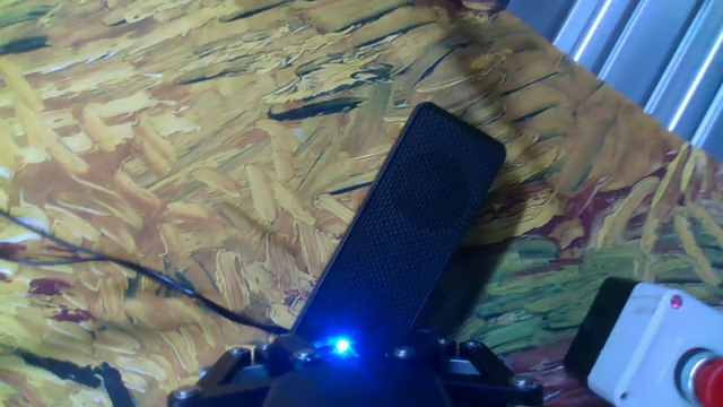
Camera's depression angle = 87°
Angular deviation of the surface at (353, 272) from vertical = 88°
